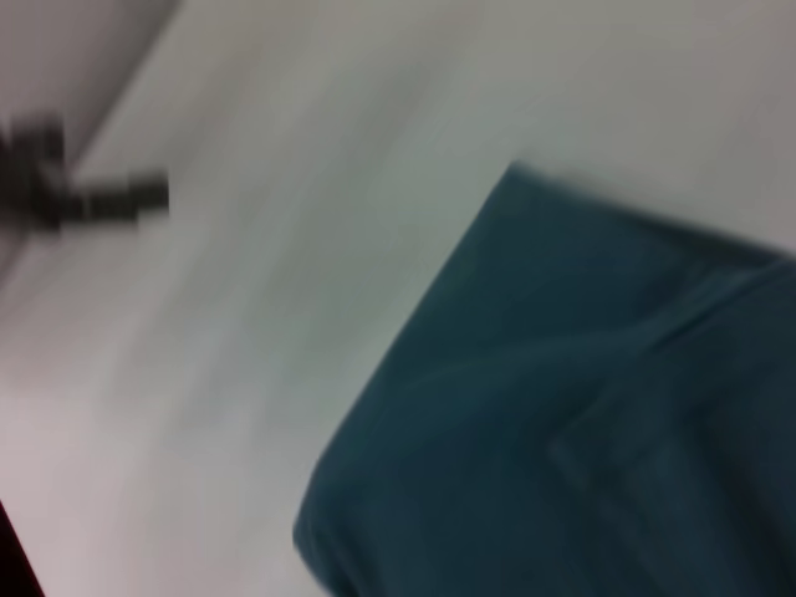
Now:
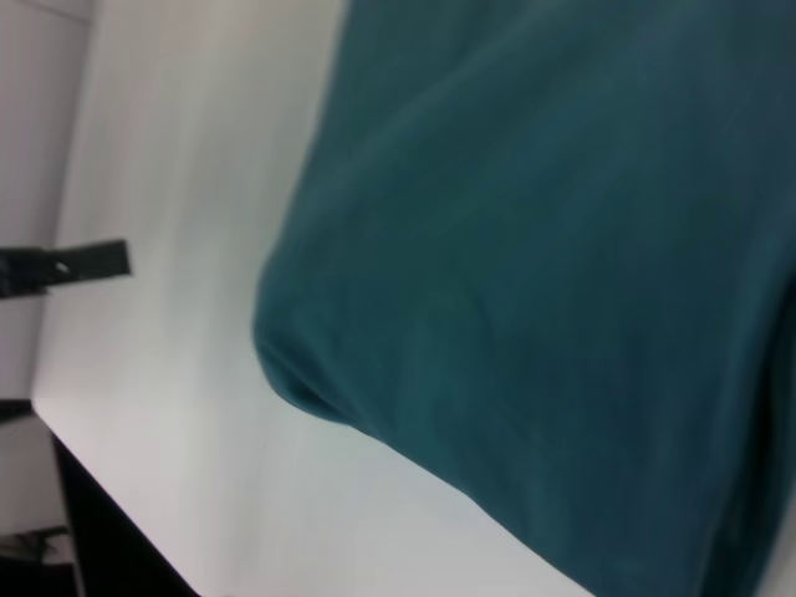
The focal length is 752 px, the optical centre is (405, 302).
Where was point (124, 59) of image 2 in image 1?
[191, 78]
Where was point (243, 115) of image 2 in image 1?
[320, 208]
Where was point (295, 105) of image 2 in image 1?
[388, 230]
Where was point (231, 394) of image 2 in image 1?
[206, 503]
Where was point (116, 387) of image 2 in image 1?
[59, 421]
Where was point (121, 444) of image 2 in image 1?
[44, 489]
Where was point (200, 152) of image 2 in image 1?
[254, 220]
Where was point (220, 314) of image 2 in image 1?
[222, 405]
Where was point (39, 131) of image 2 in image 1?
[63, 105]
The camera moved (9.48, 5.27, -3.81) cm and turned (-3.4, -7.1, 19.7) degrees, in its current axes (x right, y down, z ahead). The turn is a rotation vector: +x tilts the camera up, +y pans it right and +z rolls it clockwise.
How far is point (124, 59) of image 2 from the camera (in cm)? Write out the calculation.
Same point in image 1: (191, 78)
Lens distortion: small
Corrected for the turn = (191, 78) rotated by (3.4, 7.1, -19.7) degrees = (216, 106)
Disparity in x = 216 − 124 = 92 px
Pixels from centre = 216 − 405 = -189 px
Depth = (focal length × move right − pixels from centre × move ahead) / disparity = (752 × 9.48 − (-189) × (-3.81)) / 92 = (7128.96 − 720.09) / 92 = 6408.87 / 92 = 69.7 cm
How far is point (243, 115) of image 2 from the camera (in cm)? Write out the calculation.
Same point in image 1: (320, 208)
Lens distortion: small
Corrected for the turn = (320, 208) rotated by (3.4, 7.1, -19.7) degrees = (377, 183)
Disparity in x = 377 − 243 = 134 px
Pixels from centre = 377 − 405 = -28 px
Depth = (focal length × move right − pixels from centre × move ahead) / disparity = (752 × 9.48 − (-28) × (-3.81)) / 134 = (7128.96 − 106.68) / 134 = 7022.28 / 134 = 52.4 cm
